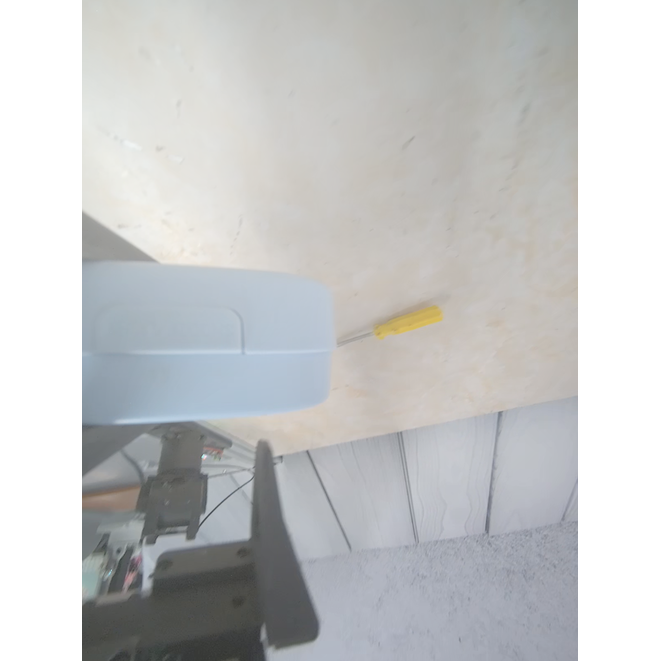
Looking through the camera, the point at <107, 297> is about six centimetres away.
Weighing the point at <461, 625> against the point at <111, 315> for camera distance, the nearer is the point at <111, 315>.
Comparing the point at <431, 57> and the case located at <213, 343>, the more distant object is the point at <431, 57>.
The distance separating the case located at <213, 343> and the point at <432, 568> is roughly seventy-three centimetres.
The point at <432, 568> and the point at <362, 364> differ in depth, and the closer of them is the point at <362, 364>.
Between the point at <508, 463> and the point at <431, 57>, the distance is sixty-eight centimetres.
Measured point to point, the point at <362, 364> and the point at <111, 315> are thirty-four centimetres apart.
